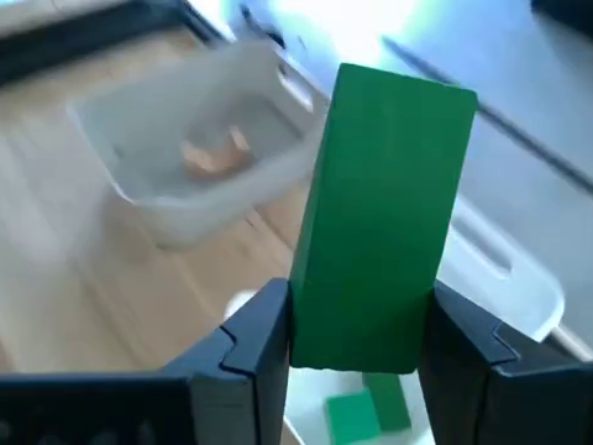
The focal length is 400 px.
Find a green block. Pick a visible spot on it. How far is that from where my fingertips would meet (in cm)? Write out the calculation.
Where the fingertips would meet: at (349, 292), depth ≈ 10.9 cm
Green block: at (383, 216), depth ≈ 8.4 cm
Ahead = object depth − fingertip depth = 8.4 − 10.9 = -2.5 cm
Right of the fingertips ≈ 0.5 cm
Down from the fingertips ≈ -2.0 cm
Distance = √(ahead² + right² + down²) = √((-2.5)² + 0.5² + (-2.0)²) = 3.2 cm
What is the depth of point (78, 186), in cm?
38.3
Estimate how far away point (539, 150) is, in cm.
174.1
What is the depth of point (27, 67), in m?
0.456
